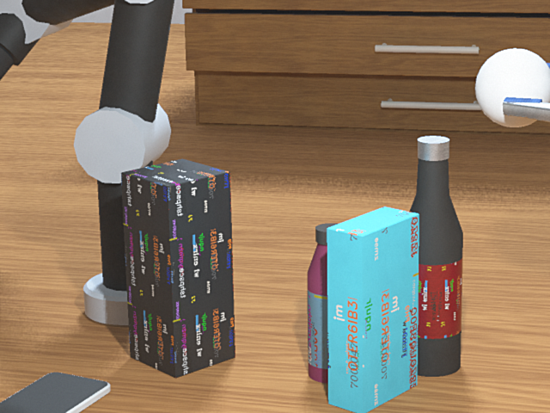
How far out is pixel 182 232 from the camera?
4.364 ft

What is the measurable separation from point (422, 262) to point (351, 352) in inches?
4.84

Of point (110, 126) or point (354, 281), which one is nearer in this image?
point (354, 281)

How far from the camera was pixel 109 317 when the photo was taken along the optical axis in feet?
4.908

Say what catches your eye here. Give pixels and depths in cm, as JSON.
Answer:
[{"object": "ball", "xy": [511, 83], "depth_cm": 114.8}, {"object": "bottle", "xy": [437, 262], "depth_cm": 132.1}]

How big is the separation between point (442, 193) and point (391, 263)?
99 mm

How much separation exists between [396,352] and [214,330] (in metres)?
0.195

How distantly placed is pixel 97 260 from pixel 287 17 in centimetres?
71.2

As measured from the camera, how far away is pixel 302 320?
1.510 m

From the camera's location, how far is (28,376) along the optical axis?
4.506ft

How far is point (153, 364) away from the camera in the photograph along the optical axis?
1385 millimetres

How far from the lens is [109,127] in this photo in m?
1.445

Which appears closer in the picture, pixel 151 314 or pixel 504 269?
pixel 151 314

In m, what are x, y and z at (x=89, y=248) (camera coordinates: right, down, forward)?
(-0.238, 0.053, 1.774)

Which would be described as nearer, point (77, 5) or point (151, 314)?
point (151, 314)

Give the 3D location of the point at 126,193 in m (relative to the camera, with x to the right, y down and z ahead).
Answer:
(-0.146, -0.013, 1.361)

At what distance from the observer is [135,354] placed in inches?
55.40

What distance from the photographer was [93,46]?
10.861ft
